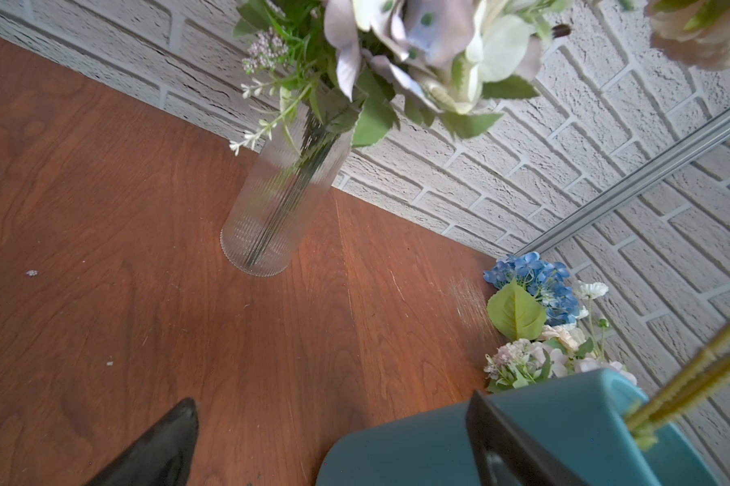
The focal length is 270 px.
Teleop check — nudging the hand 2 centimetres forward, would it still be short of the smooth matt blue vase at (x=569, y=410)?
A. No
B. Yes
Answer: A.
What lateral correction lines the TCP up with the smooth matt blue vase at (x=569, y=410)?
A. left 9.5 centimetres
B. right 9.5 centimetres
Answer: B.
